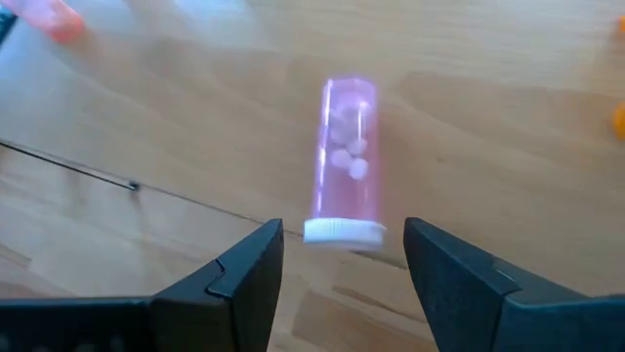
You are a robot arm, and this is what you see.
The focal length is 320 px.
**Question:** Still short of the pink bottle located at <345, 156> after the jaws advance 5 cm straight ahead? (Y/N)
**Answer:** N

